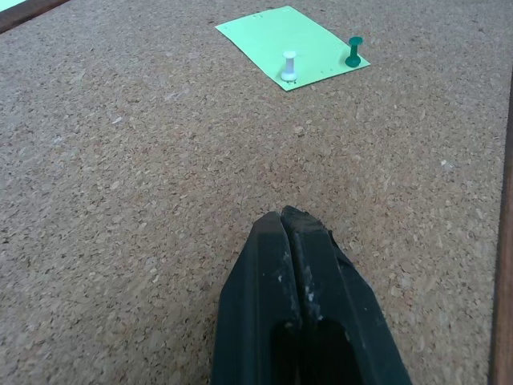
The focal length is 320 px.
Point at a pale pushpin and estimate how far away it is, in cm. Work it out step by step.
Pixel: (353, 60)
Edges: (351, 66), (357, 36)
Size in the image = sqrt((357 - 351)^2 + (66 - 36)^2) = 31 px
Physical size: about 1.4 cm
Depth = focal length * physical size / size in the image = 320 * 1.4 / 31 = 14.5 cm
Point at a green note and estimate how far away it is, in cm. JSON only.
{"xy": [266, 34], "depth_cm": 17.8}
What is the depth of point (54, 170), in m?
0.119
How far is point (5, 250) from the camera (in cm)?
10.0
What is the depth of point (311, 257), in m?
0.068
